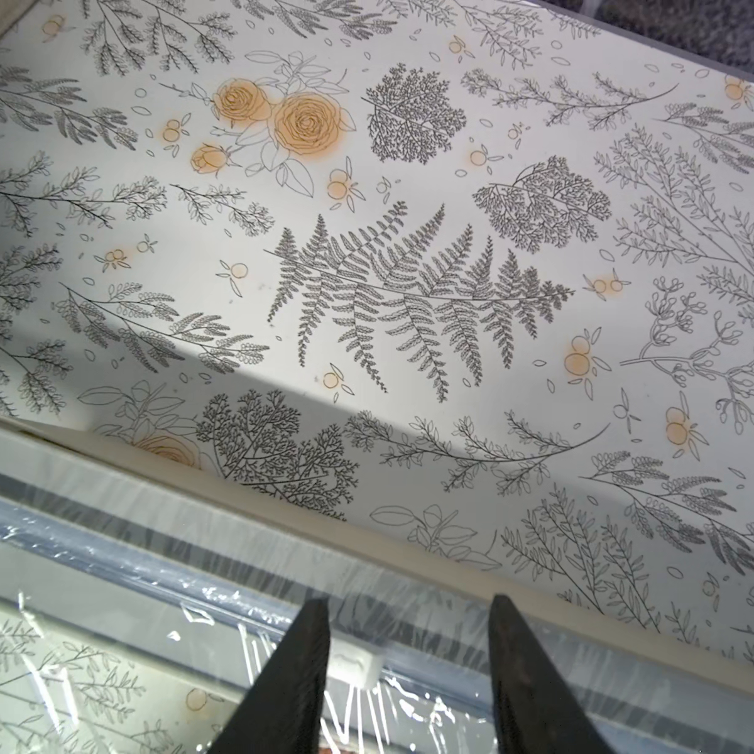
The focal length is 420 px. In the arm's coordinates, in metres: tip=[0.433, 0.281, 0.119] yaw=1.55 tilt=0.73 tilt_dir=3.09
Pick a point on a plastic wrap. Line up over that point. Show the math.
Plastic wrap: pixel (121, 561)
Where the gripper would land: (399, 584)
Gap right in the image ≈ -0.091 m
Gap up in the image ≈ 0.005 m
Image right, in the arm's axes = (cos(yaw), sin(yaw)) = (cos(1.55), sin(1.55)) = (0.021, 1.000)
Image up, in the arm's axes = (-sin(yaw), cos(yaw)) = (-1.000, 0.021)
Move = gap right · image right + gap up · image up = -0.091 · (0.021, 1.000) + 0.005 · (-1.000, 0.021) = (-0.007, -0.091) m
Target = tip + move = (0.433, 0.281) + (-0.007, -0.091) = (0.426, 0.190) m
Length of the move = √((-0.007)² + (-0.091)²) = 0.091 m
Lined up before moving (within 0.02 m)? 0.091 ≥ 0.02, so no
